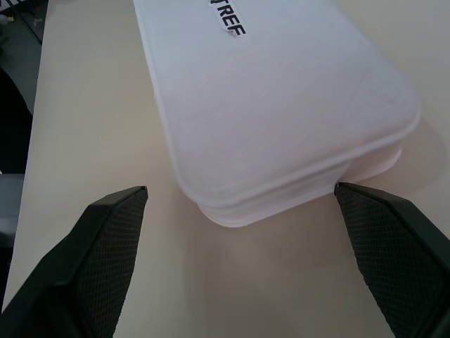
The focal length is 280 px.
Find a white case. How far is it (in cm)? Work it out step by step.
Pixel: (286, 108)
Edges: (162, 119), (386, 61)
Size in the image = √((386 − 162)² + (119 − 61)²) = 231 px
Actual size ≈ 8.5 cm
Distance from the camera = focal length × actual size / size in the image = 280 × 8.5 / 231 = 10.3 cm
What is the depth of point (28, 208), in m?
0.14
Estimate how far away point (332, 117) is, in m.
0.09
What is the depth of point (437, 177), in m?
0.10
